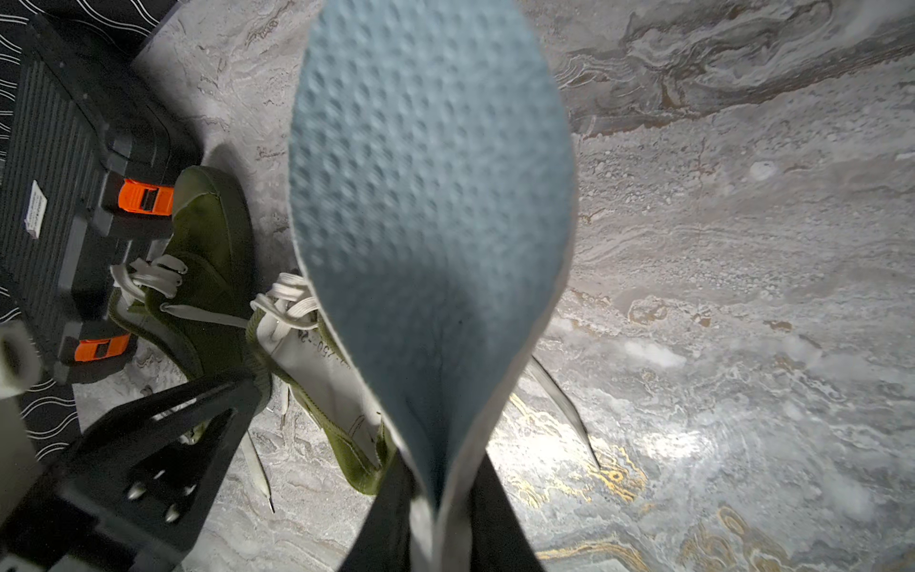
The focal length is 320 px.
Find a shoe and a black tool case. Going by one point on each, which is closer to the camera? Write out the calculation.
Shoe: at (290, 340), depth ≈ 28.2 cm
Black tool case: at (100, 148), depth ≈ 33.3 cm
Compare the depths: 28.2 < 33.3
Closer: shoe
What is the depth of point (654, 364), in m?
0.21
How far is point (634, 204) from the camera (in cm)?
20.7
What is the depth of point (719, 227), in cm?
19.1
